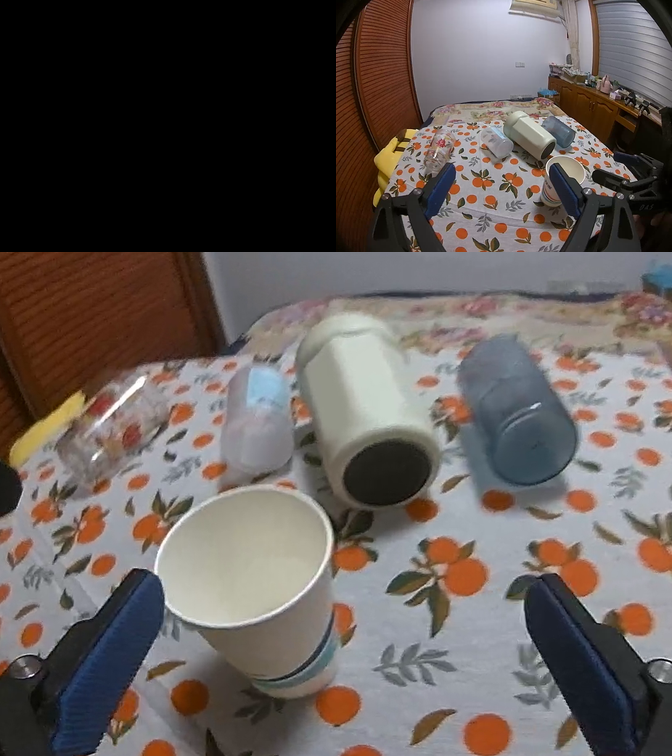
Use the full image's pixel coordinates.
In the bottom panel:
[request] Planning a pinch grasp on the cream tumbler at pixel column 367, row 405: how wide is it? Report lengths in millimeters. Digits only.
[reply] 68
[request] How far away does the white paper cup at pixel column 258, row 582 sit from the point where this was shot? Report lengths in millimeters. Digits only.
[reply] 190
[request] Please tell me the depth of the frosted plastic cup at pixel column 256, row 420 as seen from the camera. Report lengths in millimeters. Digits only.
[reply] 312
